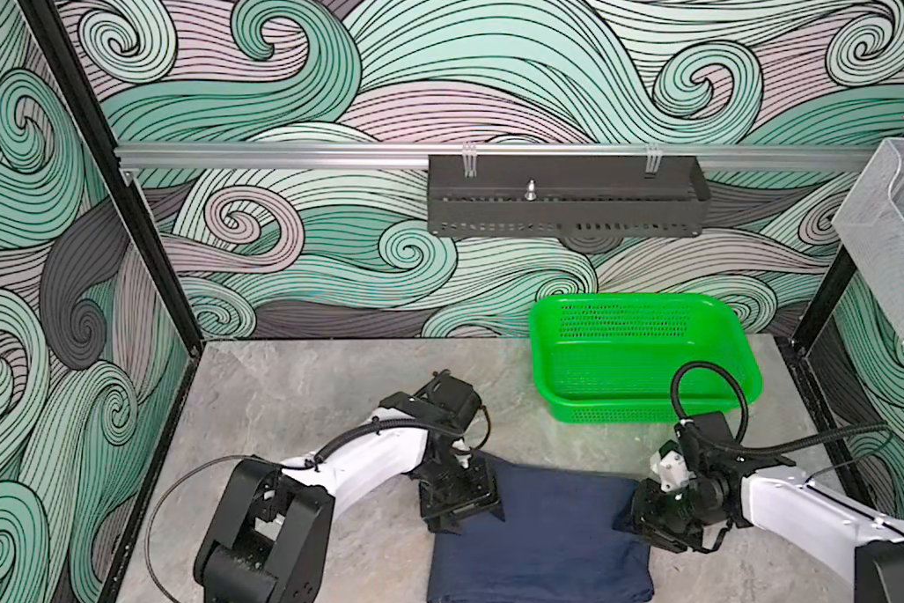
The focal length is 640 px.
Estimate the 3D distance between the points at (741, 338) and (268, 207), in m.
0.85
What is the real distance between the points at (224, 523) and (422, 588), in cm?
43.8
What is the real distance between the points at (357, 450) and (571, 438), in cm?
56.5
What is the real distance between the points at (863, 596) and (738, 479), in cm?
19.2
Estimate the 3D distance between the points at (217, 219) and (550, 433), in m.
0.68
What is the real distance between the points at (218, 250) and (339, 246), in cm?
21.7
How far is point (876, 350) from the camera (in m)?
1.08
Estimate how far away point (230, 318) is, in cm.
125.9
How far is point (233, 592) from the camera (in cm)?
52.6
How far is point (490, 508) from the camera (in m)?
0.84
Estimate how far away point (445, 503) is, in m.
0.83
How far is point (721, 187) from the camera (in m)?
1.05
